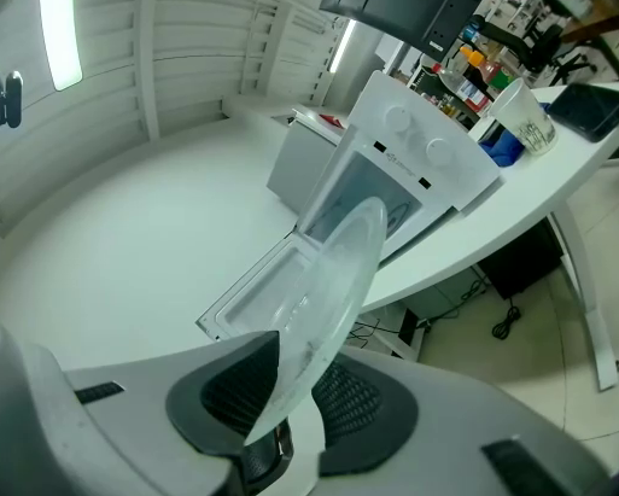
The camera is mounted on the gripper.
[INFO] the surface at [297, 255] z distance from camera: 518 mm
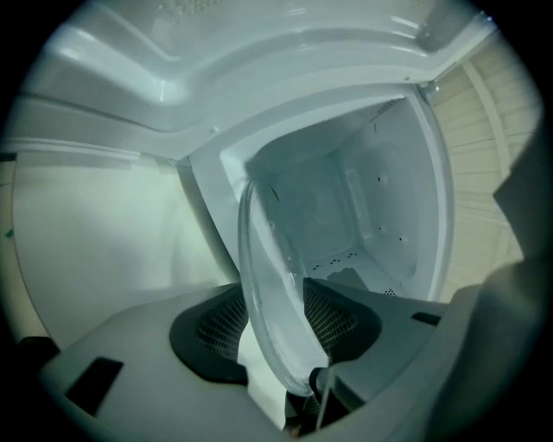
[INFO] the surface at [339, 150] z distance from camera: 257 mm
